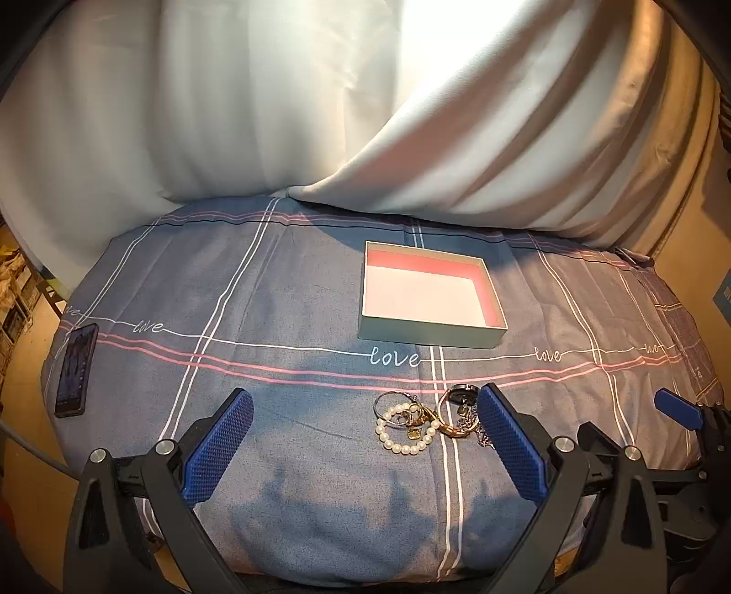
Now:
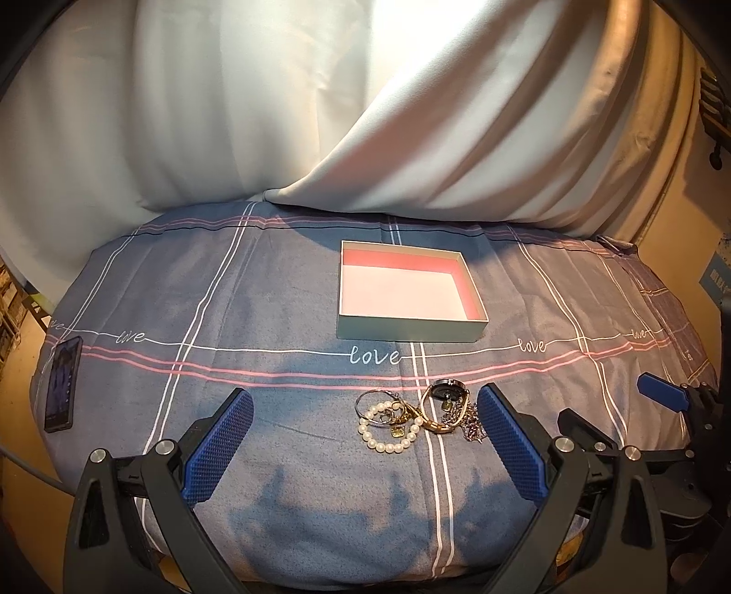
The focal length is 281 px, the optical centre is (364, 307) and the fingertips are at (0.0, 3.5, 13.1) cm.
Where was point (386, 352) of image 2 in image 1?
[406, 354]
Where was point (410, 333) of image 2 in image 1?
[430, 337]
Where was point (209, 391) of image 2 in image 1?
[228, 385]
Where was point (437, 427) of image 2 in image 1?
[452, 431]
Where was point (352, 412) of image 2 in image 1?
[371, 412]
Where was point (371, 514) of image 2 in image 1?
[383, 514]
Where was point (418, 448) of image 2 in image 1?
[433, 450]
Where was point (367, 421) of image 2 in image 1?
[385, 422]
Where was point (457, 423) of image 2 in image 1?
[471, 428]
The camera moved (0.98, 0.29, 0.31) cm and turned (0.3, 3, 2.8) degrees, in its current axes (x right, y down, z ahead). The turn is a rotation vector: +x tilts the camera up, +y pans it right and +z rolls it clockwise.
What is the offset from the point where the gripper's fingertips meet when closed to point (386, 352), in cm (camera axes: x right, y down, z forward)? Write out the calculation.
Same point in image 1: (406, 354)
Lens distortion: small
Without the rotation = (406, 354) rotated by (-0.3, -3, -2.8) degrees = (393, 353)
Parallax in x = 393 - 386 = 7 px, too small to triangulate
Depth ≈ 35.3 cm
Right of the camera = (x - centre x) * depth / focal length = (386 - 364) * 35.3 / 281 = 2.8 cm
Down from the camera = (y - centre y) * depth / focal length = (352 - 307) * 35.3 / 281 = 5.7 cm
Offset = (right, down, depth) - fingertips = (2.8, 5.7, 35.3) - (0.0, 3.5, 13.1) = (2.8, 2.2, 22.2) cm
If I closed now, would that point be between the fingertips? no
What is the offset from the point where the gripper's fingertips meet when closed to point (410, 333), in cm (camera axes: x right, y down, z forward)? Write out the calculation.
Same point in image 1: (430, 337)
Lens distortion: small
Without the rotation = (430, 337) rotated by (-0.3, -3, -2.8) degrees = (416, 335)
Parallax in x = 416 - 410 = 6 px, too small to triangulate
Depth ≈ 35.7 cm
Right of the camera = (x - centre x) * depth / focal length = (410 - 364) * 35.7 / 281 = 5.8 cm
Down from the camera = (y - centre y) * depth / focal length = (333 - 307) * 35.7 / 281 = 3.3 cm
Offset = (right, down, depth) - fingertips = (5.8, 3.3, 35.7) - (0.0, 3.5, 13.1) = (5.8, -0.2, 22.6) cm
If I closed now, would that point be between the fingertips? no
